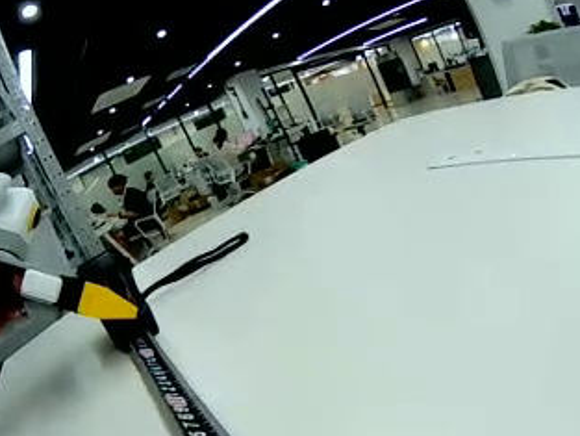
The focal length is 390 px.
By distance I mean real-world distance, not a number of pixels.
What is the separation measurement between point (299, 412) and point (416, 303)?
0.090 meters

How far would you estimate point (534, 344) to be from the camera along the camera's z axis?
0.445 feet

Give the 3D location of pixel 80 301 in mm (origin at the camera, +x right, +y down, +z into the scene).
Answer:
(-168, 62, 279)

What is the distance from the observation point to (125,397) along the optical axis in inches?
9.05

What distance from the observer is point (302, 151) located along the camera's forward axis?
484.5cm

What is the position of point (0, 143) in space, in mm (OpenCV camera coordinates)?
(-801, -261, 890)

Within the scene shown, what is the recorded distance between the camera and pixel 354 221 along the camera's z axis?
0.385 metres

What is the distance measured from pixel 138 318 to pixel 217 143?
17.919ft

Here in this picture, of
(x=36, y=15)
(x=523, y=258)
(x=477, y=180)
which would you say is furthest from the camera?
(x=36, y=15)

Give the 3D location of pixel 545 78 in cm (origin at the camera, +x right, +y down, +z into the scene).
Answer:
(67.7, -40.9, 84.4)

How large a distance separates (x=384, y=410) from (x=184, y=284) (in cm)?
32.7

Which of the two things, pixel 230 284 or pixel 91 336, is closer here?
pixel 230 284

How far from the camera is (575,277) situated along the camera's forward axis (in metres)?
0.161

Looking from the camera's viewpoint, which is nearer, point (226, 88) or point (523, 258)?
point (523, 258)

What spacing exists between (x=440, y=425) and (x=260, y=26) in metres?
6.142

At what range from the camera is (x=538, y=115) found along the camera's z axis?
0.531 meters

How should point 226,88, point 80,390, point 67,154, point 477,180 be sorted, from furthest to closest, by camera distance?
point 226,88
point 67,154
point 477,180
point 80,390

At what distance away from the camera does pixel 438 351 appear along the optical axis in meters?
0.160

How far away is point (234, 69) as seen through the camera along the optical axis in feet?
18.589

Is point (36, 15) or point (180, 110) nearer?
point (36, 15)

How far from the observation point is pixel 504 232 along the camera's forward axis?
237 millimetres

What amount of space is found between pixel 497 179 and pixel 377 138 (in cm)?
59.7

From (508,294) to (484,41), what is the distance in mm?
5533
